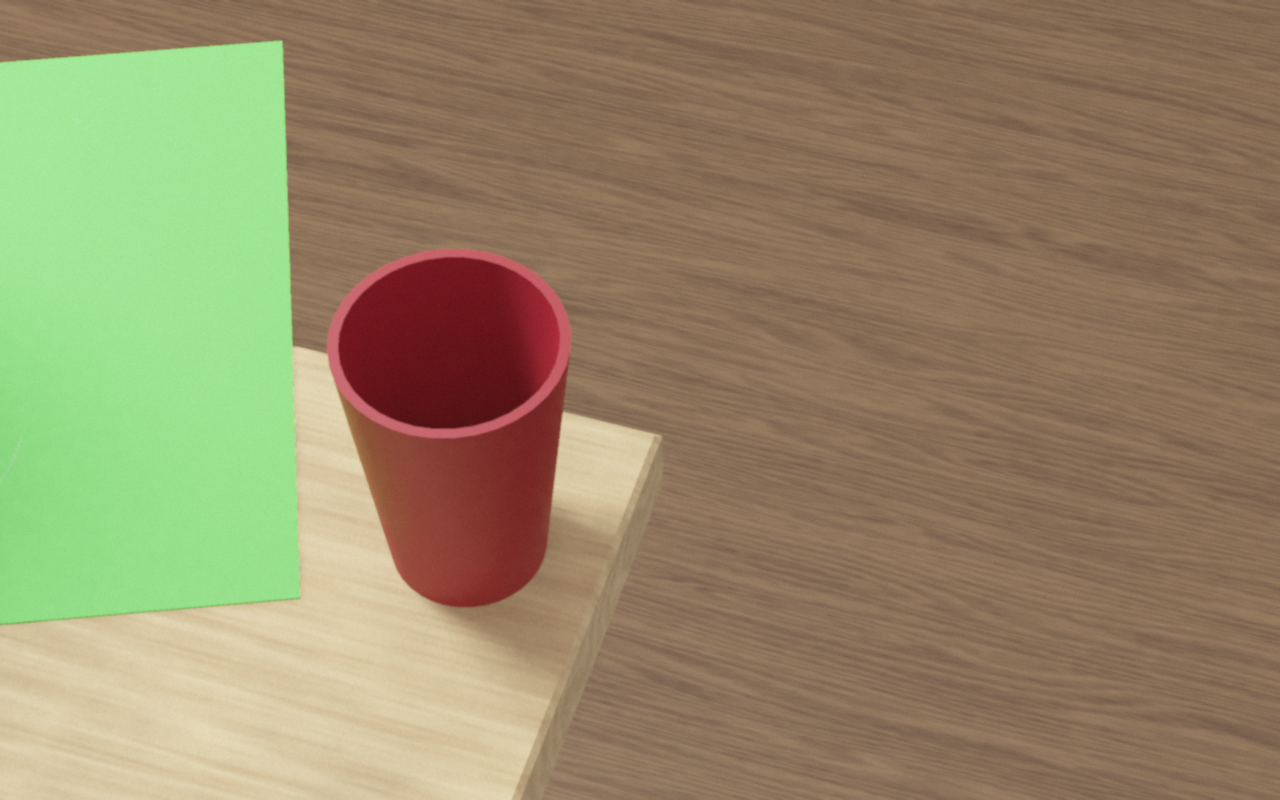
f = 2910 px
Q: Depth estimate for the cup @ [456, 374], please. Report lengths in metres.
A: ~0.850 m
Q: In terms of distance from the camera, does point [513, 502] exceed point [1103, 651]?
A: nope
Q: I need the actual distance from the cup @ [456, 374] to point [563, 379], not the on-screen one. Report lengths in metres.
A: ~0.064 m
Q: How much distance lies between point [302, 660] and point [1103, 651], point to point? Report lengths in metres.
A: ~0.834 m
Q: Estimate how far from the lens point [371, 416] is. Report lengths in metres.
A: ~0.782 m
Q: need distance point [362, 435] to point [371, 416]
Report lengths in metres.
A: ~0.016 m
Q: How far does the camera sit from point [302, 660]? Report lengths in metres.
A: ~0.848 m
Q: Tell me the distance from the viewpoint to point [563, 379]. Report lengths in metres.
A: ~0.795 m
